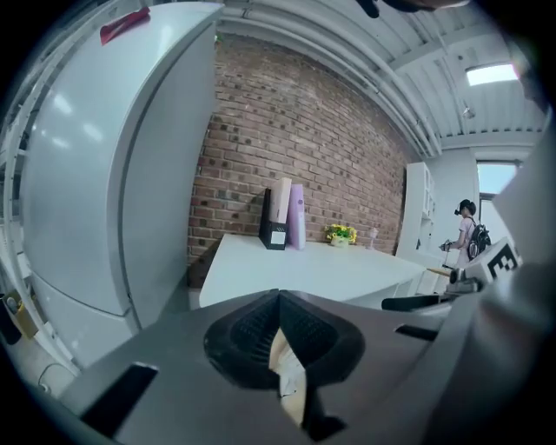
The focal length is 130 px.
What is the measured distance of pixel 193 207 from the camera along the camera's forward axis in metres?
0.703

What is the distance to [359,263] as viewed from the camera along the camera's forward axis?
609mm

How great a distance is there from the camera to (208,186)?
72.1 cm

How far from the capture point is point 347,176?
1066 millimetres

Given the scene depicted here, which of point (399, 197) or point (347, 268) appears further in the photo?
point (399, 197)

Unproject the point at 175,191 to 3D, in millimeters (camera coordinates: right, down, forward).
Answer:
(-390, -116, 412)

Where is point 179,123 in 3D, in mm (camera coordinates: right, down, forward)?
(-313, -311, 295)

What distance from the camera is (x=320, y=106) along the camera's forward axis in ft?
2.973

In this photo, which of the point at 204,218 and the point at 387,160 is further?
the point at 387,160

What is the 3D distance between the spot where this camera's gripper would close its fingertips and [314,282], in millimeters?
311

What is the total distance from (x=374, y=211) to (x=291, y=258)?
1273 millimetres

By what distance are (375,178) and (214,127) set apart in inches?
62.61

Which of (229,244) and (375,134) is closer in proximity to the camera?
(229,244)

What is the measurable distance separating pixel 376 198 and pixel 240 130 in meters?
1.480

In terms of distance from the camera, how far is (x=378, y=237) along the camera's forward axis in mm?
1348

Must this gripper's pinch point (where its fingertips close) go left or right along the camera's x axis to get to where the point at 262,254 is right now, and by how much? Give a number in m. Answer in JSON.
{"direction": "left", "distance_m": 0.075}

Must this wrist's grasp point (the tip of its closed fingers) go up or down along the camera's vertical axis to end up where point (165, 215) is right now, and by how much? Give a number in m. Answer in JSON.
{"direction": "up", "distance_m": 0.075}

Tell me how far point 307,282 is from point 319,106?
134.5 centimetres

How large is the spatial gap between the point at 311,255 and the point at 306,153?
28.94 inches

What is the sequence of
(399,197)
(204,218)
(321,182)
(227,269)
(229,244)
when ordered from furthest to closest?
(399,197), (321,182), (204,218), (229,244), (227,269)

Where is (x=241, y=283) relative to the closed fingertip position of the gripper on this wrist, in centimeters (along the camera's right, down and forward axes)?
(-10.1, 9.8, 18.9)

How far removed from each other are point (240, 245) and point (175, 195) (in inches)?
13.74

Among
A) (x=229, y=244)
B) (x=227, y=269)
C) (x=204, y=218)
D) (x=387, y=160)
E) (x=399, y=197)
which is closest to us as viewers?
(x=227, y=269)

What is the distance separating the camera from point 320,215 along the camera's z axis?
39.65 inches

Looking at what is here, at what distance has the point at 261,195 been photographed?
2.737ft

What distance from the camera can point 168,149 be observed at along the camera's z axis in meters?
0.290

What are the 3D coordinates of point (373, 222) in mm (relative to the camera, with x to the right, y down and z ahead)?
(1043, -4, 1271)
